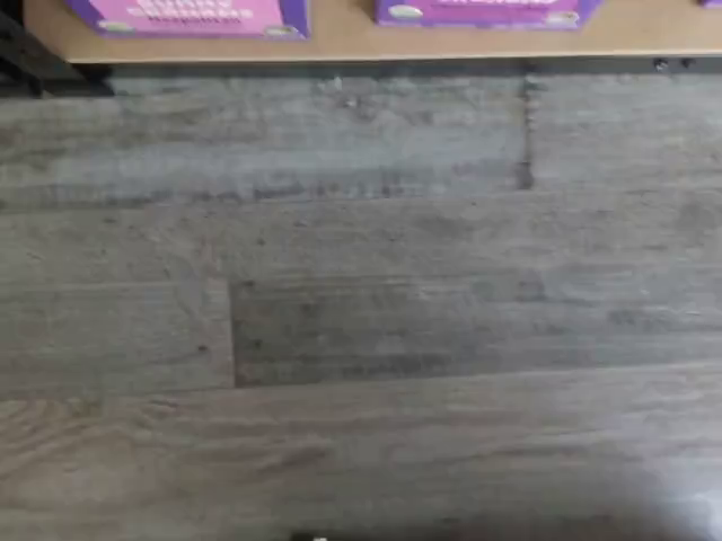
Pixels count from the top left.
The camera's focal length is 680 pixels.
Query: Given the point at 302,58 and the point at 679,485, return the one closer to the camera.
Result: The point at 302,58 is nearer the lens.
Query: Give me the direct distance from the point at 314,107 to the shelf board at 340,46.
Result: That's roughly 7.6 cm.
Query: Give the depth of the shelf board at 340,46 relative to the camera.
Result: 46.2 cm from the camera.
Query: Looking at this photo, what's the depth of the point at 425,512?
Result: Estimated at 53.0 cm.
Query: How far is the point at 280,380 from where the picture was taken?
Result: Around 52.8 cm.
